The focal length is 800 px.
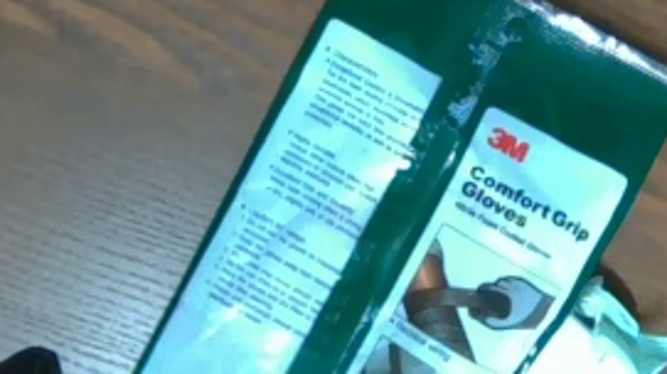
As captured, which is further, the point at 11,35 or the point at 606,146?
the point at 11,35

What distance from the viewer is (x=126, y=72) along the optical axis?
1.042ft

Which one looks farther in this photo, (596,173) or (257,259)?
(257,259)

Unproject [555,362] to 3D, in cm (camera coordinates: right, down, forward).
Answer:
(8.5, 6.6, 30.4)

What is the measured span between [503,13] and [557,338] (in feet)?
0.408

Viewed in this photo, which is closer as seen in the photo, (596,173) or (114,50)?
(596,173)

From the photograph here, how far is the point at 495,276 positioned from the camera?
29.3 centimetres

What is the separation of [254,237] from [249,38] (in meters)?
0.078

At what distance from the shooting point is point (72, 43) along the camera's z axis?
31.6 cm

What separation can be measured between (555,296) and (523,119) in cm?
6.6

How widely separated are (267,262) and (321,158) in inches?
1.77

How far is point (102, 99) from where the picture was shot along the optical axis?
31.9 centimetres

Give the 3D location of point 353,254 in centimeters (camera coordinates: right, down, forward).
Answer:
(0.8, 2.5, 30.6)

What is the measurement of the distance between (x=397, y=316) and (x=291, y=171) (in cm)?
6.8

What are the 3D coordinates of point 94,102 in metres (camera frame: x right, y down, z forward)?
(-0.093, -0.034, 0.319)

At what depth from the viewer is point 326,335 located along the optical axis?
0.308 meters

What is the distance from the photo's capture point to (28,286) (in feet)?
1.081

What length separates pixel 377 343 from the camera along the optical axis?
0.991ft

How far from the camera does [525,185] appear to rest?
292 millimetres

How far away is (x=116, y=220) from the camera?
1.068 feet

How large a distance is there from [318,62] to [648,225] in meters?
0.151
